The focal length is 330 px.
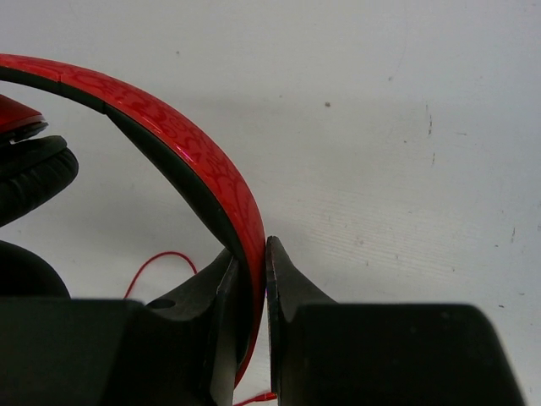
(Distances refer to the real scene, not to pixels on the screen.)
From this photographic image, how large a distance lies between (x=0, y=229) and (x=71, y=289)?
0.461 feet

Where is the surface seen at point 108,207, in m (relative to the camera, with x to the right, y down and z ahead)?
(-0.202, -0.001, 0.409)

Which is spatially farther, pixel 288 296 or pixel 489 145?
pixel 489 145

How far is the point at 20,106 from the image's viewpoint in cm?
12.7

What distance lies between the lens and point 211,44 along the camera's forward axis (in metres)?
0.417

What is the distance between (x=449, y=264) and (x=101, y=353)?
1.159 feet

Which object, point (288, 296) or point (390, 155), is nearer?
point (288, 296)

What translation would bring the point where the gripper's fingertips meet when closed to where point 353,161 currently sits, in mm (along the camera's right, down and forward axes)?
(96, -67, 210)

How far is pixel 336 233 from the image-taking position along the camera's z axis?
0.351 m

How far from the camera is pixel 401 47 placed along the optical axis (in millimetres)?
368

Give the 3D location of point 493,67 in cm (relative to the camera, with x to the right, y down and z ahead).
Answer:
(23.5, -14.9, 34.5)

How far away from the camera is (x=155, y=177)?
403 mm

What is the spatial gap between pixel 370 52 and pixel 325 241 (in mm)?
221

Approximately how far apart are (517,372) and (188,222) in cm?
35.9

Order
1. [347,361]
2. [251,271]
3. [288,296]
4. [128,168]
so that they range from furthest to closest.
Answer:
[128,168] > [251,271] > [288,296] > [347,361]

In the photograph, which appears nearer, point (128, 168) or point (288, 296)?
point (288, 296)

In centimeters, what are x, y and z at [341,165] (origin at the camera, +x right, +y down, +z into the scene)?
(7.8, -4.7, 36.1)

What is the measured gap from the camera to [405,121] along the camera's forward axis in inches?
13.97

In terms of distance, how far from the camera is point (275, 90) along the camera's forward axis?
390mm

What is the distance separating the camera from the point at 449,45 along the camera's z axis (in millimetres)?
358

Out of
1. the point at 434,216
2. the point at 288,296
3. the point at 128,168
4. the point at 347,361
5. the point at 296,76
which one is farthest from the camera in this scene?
the point at 128,168

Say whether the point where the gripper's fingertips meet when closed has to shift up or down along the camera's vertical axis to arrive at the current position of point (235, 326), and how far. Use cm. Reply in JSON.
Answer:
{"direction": "down", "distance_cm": 2.4}

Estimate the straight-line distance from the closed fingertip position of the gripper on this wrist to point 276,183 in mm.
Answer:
228

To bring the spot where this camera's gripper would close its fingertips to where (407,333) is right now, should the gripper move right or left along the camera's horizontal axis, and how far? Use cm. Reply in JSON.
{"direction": "right", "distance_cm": 2.0}

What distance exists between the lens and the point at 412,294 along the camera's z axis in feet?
1.074

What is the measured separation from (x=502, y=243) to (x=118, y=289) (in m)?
0.417

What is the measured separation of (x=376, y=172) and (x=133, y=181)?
0.287 metres
